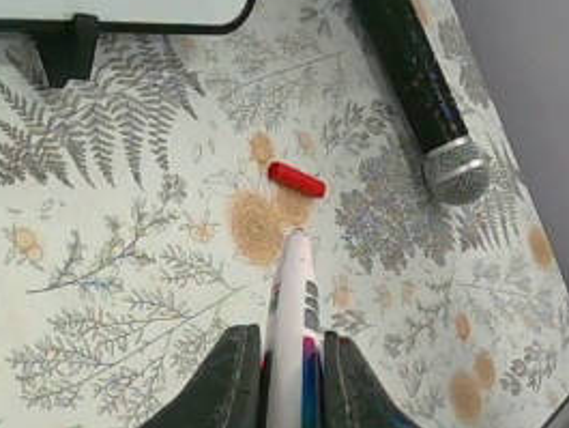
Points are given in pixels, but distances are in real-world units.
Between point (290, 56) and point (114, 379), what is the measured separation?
0.274 m

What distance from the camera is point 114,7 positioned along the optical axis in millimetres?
421

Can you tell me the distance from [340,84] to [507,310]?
0.238 metres

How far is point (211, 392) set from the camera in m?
0.109

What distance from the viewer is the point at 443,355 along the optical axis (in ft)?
1.979

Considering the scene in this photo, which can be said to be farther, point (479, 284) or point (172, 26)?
point (479, 284)

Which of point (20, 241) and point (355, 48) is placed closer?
point (20, 241)

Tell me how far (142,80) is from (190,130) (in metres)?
0.039

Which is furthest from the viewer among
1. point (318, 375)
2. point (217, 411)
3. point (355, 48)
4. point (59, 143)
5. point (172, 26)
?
point (355, 48)

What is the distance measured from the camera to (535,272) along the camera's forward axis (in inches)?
29.46

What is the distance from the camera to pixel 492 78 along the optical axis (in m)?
0.838

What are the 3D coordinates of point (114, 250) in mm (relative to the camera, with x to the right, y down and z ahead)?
(-85, 19, 423)

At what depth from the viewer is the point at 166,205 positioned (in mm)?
458

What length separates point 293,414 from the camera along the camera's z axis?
0.118 metres

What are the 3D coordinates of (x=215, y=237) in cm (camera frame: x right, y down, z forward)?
(-3.9, 1.4, 47.6)

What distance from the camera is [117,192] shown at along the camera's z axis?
43.6 centimetres

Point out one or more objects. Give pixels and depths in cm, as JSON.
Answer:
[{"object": "black microphone", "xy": [409, 59], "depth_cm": 63.7}, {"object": "white marker pen", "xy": [288, 371], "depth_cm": 13.2}]

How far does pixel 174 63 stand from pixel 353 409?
416 mm
